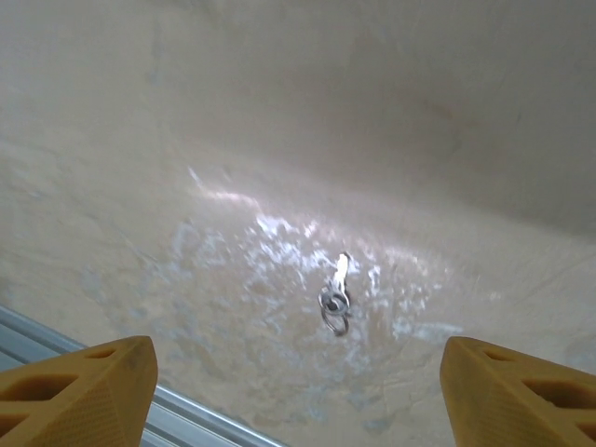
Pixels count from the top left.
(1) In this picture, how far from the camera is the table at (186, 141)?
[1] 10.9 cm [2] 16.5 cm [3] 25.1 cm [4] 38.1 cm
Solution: [2] 16.5 cm
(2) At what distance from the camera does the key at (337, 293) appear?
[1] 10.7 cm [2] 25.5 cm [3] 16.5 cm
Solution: [3] 16.5 cm
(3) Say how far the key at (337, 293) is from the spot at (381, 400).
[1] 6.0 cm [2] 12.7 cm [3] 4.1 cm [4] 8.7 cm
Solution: [1] 6.0 cm
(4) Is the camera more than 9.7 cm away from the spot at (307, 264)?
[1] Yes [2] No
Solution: [1] Yes
